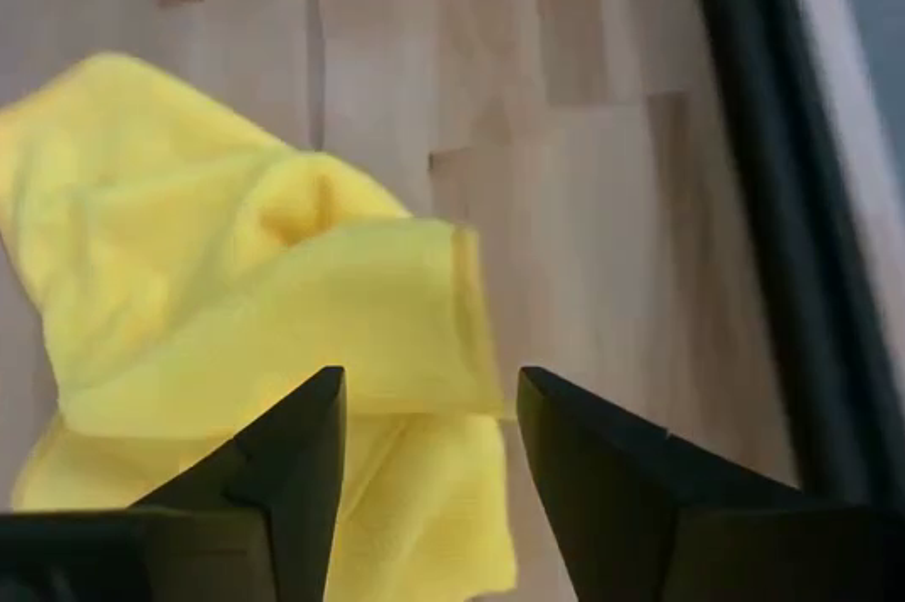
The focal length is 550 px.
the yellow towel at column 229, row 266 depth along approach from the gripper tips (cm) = 5.2
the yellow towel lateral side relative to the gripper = left
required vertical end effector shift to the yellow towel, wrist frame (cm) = up 1.0
